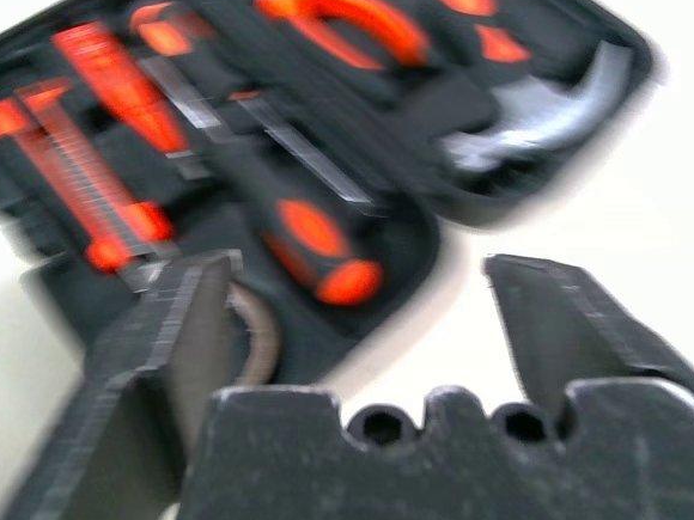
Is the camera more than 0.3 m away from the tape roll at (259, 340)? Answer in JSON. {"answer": false}
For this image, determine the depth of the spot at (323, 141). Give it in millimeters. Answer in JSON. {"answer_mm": 215}
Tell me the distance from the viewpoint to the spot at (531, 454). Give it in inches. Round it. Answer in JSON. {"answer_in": 2}
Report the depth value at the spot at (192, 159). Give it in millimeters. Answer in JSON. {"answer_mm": 211}
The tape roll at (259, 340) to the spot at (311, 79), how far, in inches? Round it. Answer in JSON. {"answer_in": 5}
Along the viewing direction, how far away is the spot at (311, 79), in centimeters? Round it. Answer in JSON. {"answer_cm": 22}
